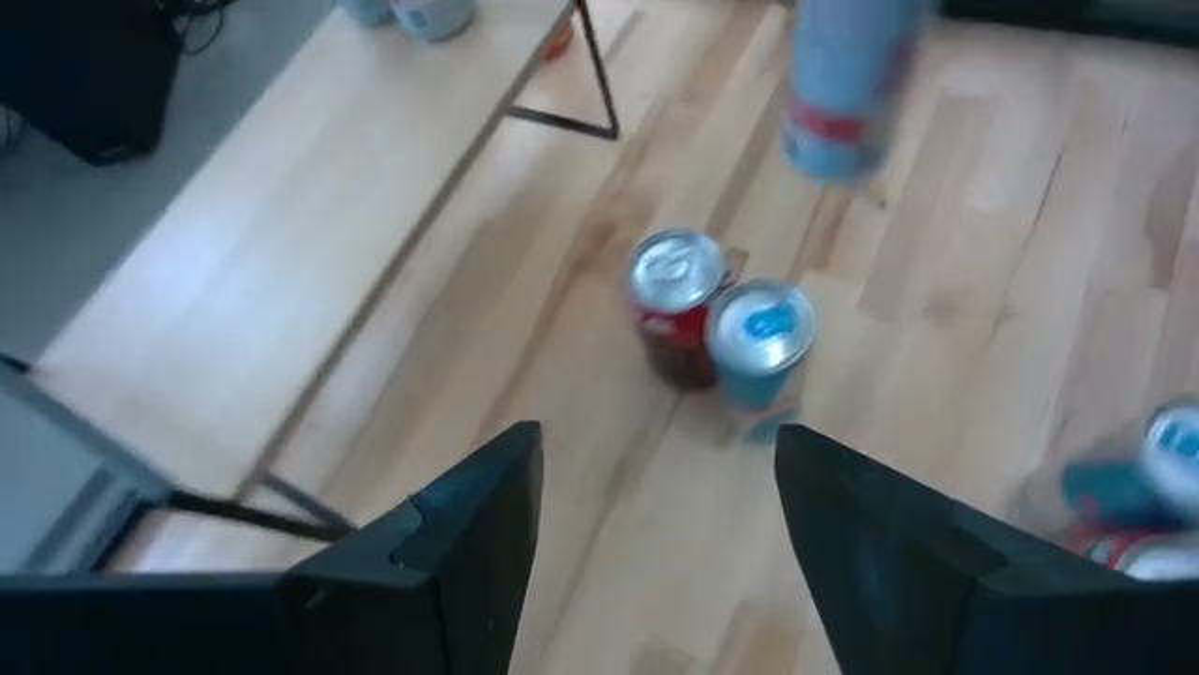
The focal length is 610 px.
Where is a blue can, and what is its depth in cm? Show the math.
Position in the image: (763, 315)
Edges: (708, 347), (796, 368)
Size in the image = √((796 − 708)² + (368 − 347)²) = 90 px
True size ≈ 4.4 cm
Distance = focal length × true size / size in the image = 610 × 4.4 / 90 = 29.8 cm
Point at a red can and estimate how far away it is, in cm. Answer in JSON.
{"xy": [680, 278], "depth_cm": 33.9}
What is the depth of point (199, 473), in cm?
32.6
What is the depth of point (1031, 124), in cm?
47.0
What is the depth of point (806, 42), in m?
0.270
